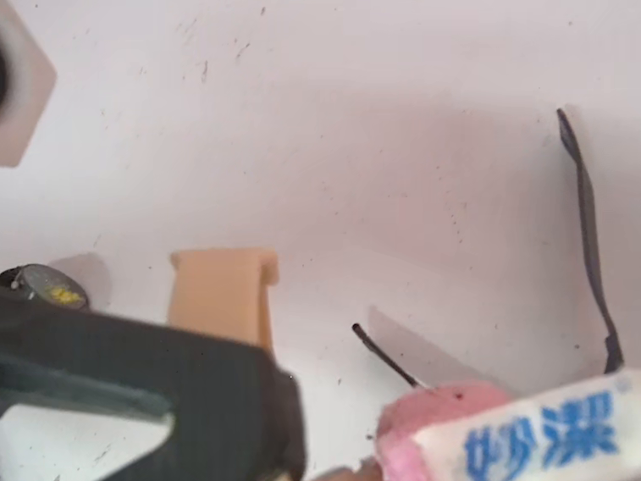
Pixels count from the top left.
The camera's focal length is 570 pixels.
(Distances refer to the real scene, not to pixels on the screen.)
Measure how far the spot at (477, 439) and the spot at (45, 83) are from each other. 5.0 inches
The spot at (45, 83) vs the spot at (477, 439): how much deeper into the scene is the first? 2.9 inches
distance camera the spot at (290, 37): 14.7 inches
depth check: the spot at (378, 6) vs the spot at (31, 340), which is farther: the spot at (378, 6)
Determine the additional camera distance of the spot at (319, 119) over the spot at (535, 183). 2.8 inches
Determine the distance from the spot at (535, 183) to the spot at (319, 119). 5.0 inches
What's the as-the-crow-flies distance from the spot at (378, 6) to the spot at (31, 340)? 12.4 inches
